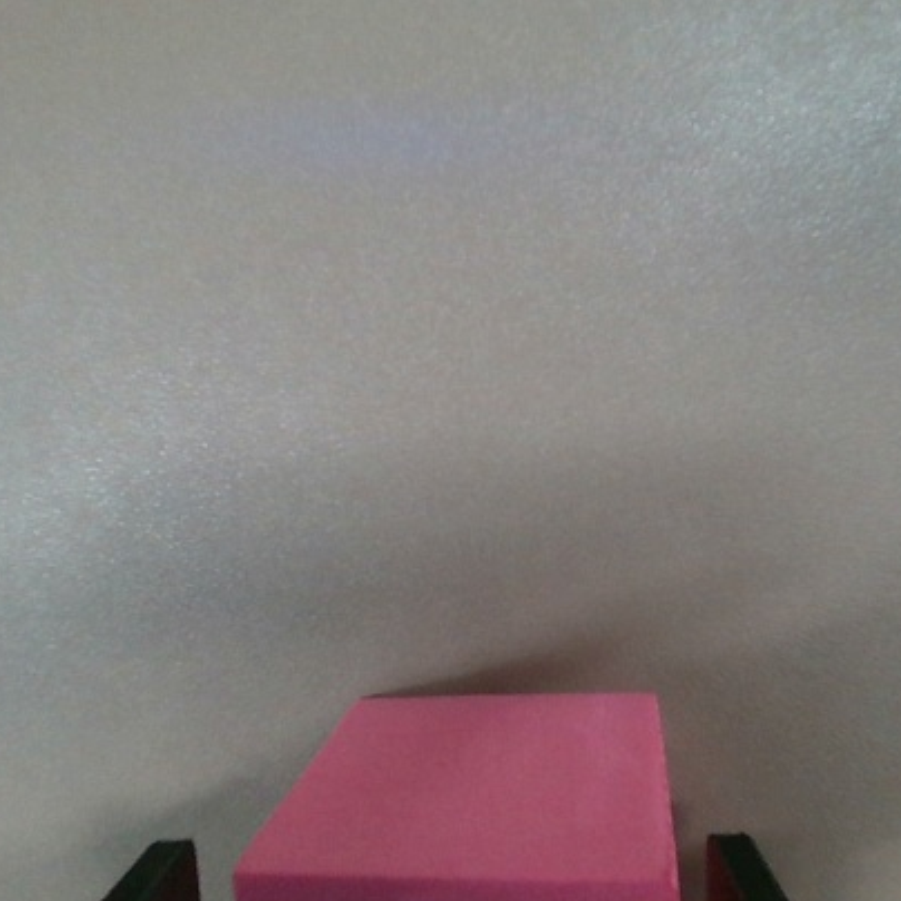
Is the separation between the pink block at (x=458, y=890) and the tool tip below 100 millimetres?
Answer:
Yes.
